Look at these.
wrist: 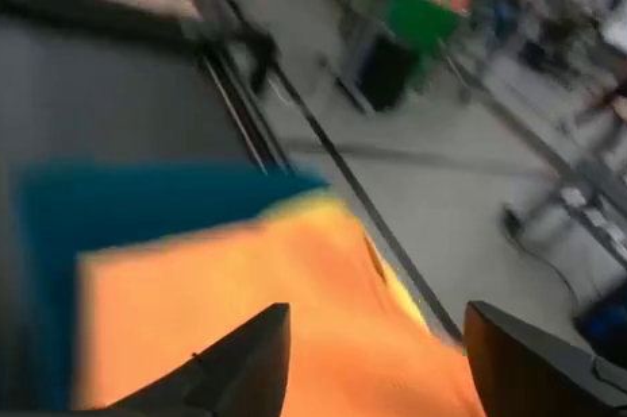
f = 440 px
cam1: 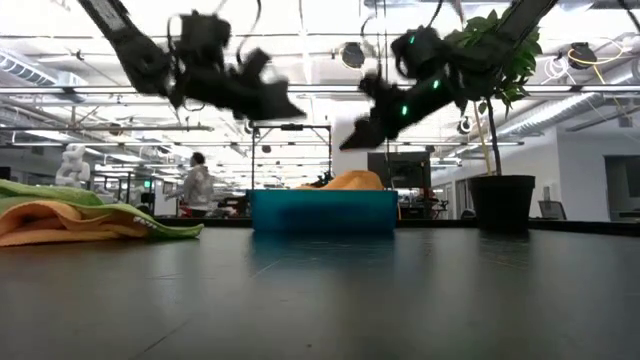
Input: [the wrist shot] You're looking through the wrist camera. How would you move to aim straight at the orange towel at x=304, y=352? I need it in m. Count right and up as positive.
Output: -0.023, -0.050
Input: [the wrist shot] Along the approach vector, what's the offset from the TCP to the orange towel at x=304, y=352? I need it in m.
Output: 0.058
